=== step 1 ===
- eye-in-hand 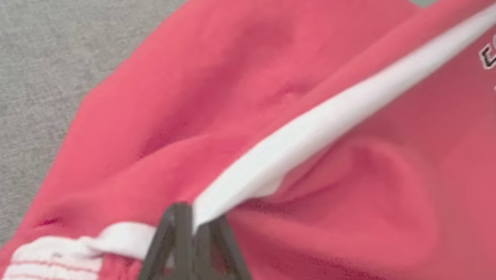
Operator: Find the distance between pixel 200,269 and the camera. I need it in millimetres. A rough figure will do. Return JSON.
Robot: {"result_mm": 81}
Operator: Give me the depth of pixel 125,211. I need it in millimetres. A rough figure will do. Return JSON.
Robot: {"result_mm": 107}
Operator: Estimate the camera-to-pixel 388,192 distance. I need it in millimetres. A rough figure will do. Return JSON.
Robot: {"result_mm": 127}
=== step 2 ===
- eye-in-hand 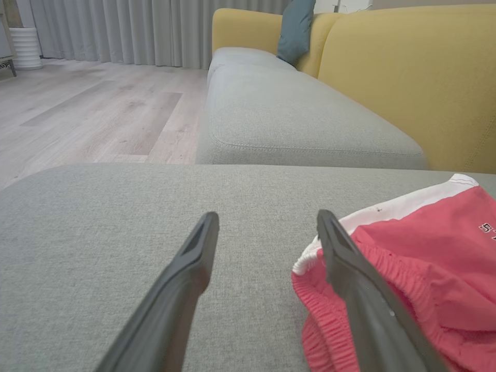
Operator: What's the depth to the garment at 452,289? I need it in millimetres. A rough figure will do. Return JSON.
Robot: {"result_mm": 125}
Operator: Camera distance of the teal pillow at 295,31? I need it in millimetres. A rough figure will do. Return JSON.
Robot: {"result_mm": 1626}
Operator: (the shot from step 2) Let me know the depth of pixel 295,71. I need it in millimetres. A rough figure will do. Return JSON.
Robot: {"result_mm": 1346}
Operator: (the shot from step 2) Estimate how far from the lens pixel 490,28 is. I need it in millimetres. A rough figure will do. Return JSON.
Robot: {"result_mm": 499}
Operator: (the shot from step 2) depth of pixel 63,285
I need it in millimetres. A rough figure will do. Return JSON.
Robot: {"result_mm": 180}
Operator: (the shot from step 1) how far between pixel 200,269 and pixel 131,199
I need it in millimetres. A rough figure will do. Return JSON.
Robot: {"result_mm": 36}
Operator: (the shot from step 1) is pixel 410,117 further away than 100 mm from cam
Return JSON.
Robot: {"result": true}
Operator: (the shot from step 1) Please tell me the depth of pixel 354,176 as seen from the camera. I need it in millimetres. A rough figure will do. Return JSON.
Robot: {"result_mm": 130}
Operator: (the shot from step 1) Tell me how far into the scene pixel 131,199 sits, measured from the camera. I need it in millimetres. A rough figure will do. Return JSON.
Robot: {"result_mm": 110}
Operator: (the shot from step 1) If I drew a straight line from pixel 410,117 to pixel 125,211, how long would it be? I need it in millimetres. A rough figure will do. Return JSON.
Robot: {"result_mm": 104}
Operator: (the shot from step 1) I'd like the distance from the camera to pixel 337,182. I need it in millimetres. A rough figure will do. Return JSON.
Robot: {"result_mm": 128}
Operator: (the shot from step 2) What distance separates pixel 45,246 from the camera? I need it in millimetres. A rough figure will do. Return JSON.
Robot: {"result_mm": 213}
